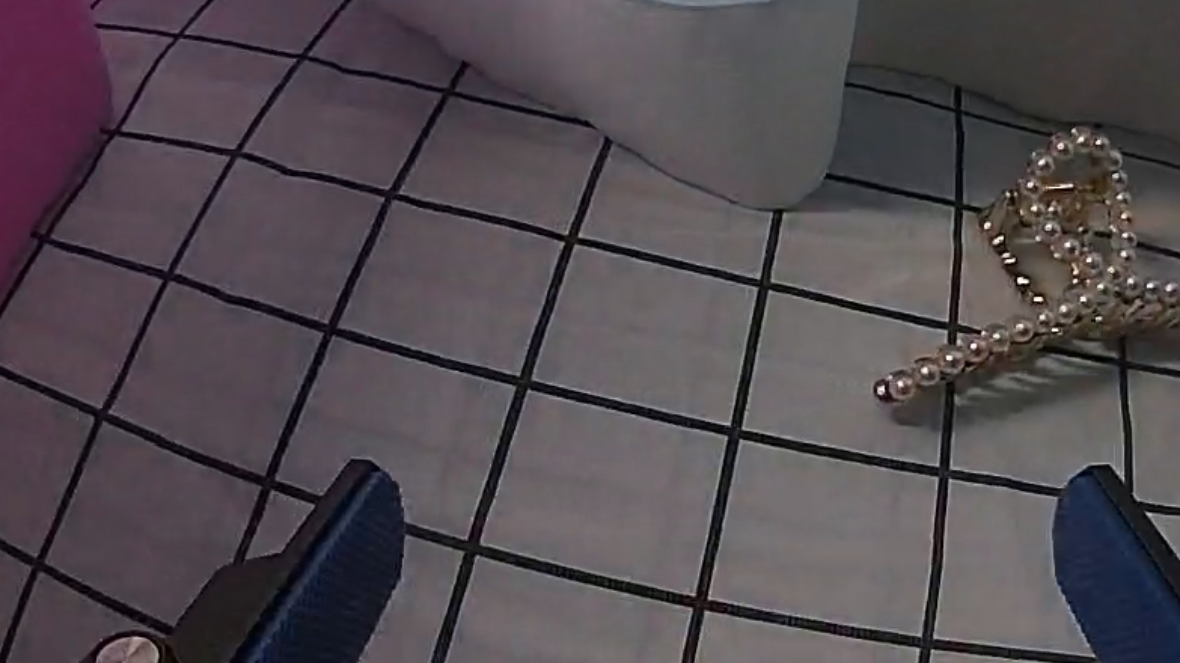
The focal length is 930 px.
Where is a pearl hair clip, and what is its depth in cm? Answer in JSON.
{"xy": [1069, 198], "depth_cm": 20.8}
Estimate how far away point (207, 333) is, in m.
0.192
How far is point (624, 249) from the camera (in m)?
0.222
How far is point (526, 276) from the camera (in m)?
0.214
